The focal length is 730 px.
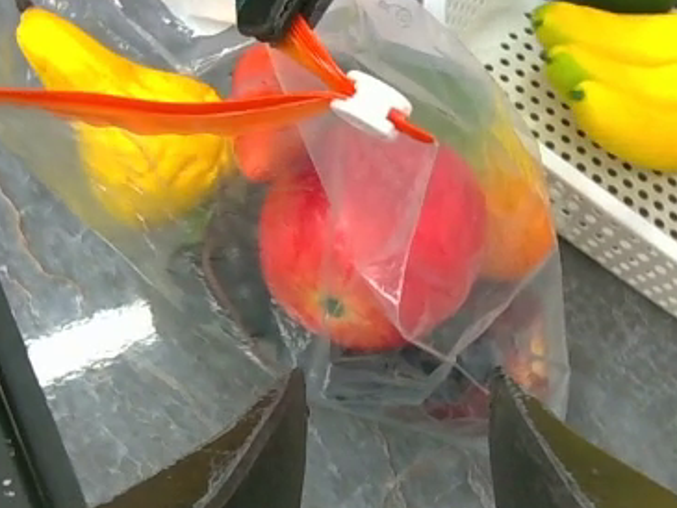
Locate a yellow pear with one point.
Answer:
(158, 169)

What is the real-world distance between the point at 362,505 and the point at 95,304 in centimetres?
17.1

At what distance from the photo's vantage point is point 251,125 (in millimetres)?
170

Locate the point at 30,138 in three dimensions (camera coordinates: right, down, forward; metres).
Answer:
(-0.163, -0.061, 0.405)

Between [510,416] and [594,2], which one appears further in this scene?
[594,2]

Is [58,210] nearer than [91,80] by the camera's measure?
No

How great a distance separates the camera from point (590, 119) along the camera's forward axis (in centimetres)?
38.7

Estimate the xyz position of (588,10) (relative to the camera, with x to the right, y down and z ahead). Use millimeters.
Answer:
(153, -148, 437)

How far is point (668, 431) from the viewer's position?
0.394 metres

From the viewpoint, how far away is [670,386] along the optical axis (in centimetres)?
40.3

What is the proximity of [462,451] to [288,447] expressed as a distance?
10.87 inches

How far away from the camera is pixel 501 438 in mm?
126

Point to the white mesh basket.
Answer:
(633, 240)

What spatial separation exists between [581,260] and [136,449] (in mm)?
269

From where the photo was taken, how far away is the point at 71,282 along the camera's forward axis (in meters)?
0.385

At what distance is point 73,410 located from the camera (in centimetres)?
36.3

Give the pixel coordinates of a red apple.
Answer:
(355, 249)

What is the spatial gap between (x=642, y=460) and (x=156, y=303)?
27.9cm

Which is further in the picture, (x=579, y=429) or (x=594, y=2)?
(x=594, y=2)

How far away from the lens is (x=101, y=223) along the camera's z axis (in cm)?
38.5
